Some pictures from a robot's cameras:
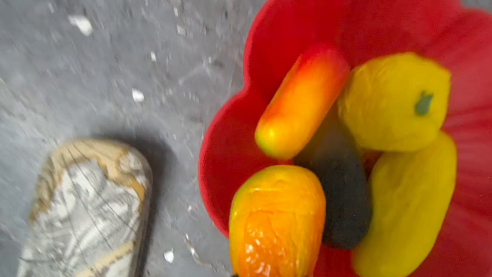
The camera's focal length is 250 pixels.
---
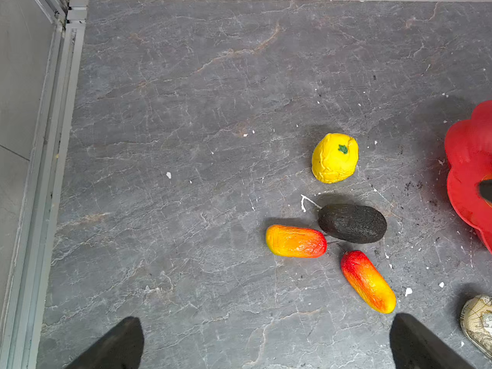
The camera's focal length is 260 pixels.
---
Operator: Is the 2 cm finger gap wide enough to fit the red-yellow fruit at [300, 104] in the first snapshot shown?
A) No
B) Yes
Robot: A) No
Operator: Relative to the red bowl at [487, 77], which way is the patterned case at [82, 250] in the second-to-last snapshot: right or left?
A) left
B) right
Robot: A) left
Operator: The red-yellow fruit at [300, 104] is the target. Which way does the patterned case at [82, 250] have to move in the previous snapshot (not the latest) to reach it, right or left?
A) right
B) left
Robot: A) right
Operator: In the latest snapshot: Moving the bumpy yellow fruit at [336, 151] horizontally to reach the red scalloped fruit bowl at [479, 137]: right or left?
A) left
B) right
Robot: B) right
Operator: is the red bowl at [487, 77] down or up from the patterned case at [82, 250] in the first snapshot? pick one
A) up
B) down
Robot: A) up
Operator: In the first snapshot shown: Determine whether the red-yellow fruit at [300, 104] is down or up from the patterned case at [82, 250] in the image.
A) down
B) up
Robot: B) up
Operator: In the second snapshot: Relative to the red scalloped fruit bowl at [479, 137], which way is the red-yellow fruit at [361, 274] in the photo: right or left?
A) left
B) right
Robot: A) left
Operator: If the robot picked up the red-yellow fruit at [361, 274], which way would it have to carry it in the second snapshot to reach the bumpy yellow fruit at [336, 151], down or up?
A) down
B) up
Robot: B) up
